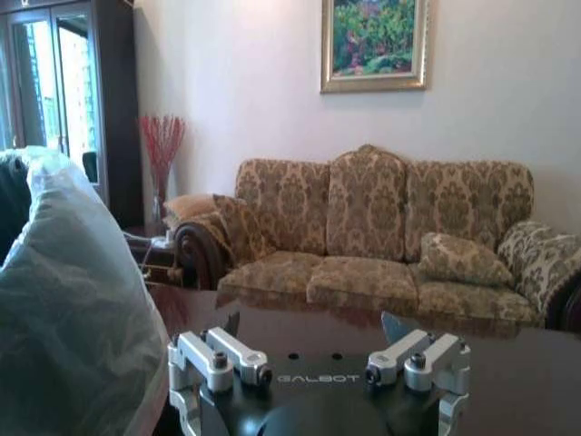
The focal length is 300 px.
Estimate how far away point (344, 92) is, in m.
2.360
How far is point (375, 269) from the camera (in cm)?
171.3
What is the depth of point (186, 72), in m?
2.722
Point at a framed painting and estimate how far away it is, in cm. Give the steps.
Position in the image: (374, 38)
Edges: (322, 46), (426, 46)
Apparent size = 426 − 322 = 104 px
Actual size ≈ 77.0 cm
Depth = focal length × actual size ÷ apparent size = 300 × 77.0 ÷ 104 = 222.1 cm
